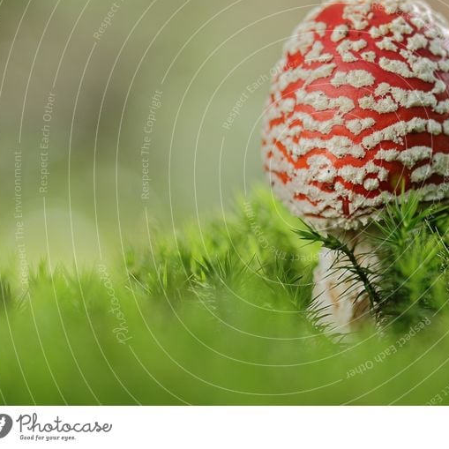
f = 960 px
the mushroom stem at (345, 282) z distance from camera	23.1 centimetres
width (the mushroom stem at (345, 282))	1.5 centimetres
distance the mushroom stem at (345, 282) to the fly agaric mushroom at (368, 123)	4.2 centimetres
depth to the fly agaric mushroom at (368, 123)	21.1 centimetres
